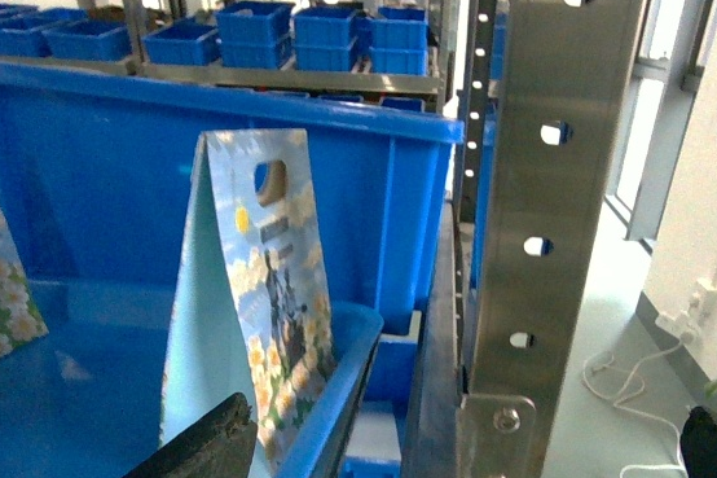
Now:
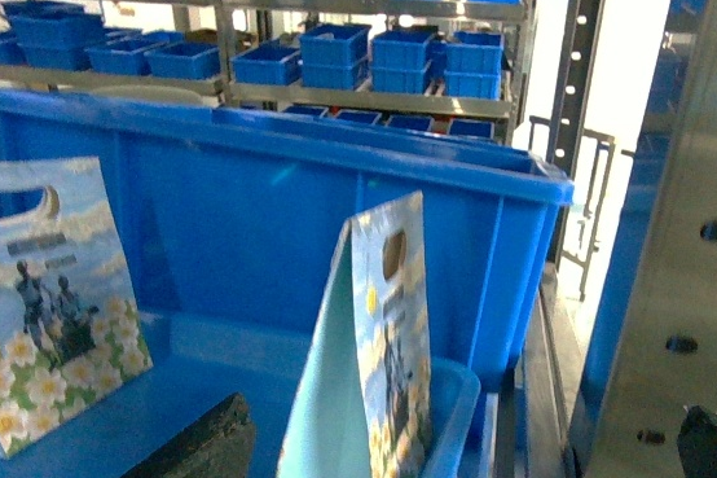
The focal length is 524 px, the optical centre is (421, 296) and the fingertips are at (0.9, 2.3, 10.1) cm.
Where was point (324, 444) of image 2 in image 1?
[210, 370]
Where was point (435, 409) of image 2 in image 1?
[339, 349]
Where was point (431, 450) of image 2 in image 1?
[329, 377]
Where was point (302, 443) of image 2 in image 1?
[184, 367]
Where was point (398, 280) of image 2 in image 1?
[279, 211]
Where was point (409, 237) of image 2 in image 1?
[291, 171]
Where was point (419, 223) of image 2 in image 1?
[305, 160]
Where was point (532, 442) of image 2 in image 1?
[428, 366]
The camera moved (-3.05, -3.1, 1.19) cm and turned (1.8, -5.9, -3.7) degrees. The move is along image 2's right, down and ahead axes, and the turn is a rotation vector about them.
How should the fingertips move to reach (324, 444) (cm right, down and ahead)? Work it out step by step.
In image 1: (210, 370)
Lens distortion: small
Without the rotation = (210, 370) rotated by (-1.8, 5.9, 3.7) degrees = (265, 372)
Parallax in y = 372 − 444 = -72 px
Pixels from centre = 372 − 296 = 76 px
Depth = (focal length × move down − pixels from centre × move ahead) / parallax = (524 × (-3.1) − 76 × 1.19) / (-72) = (-1624.4 − 90.44) / (-72) = -1714.84 / (-72) = 23.8 cm
Right of the camera = (x − centre x) × depth / focal length = (324 − 421) × 23.8 / 524 = -4.4 cm
Down from the camera = (y − centre y) × depth / focal length = (444 − 296) × 23.8 / 524 = 6.7 cm
From the fingertips = (right, down, depth) − fingertips = (-4.4, 6.7, 23.8) − (0.9, 2.3, 10.1) = (-5.3, 4.4, 13.7) cm
Would the fingertips close on that exact spot? no
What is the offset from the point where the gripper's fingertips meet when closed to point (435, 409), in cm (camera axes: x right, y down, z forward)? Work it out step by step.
In image 1: (339, 349)
Lens distortion: small
Without the rotation = (339, 349) rotated by (-1.8, 5.9, 3.7) degrees = (390, 361)
Parallax in y = 361 − 409 = -48 px
Pixels from centre = 361 − 296 = 65 px
Depth = (focal length × move down − pixels from centre × move ahead) / parallax = (524 × (-3.1) − 65 × 1.19) / (-48) = (-1624.4 − 77.35) / (-48) = -1701.75 / (-48) = 35.5 cm
Right of the camera = (x − centre x) × depth / focal length = (435 − 421) × 35.5 / 524 = 0.9 cm
Down from the camera = (y − centre y) × depth / focal length = (409 − 296) × 35.5 / 524 = 7.7 cm
From the fingertips = (right, down, depth) − fingertips = (0.9, 7.7, 35.5) − (0.9, 2.3, 10.1) = (0.0, 5.4, 25.4) cm
Would the fingertips close on that exact spot? no
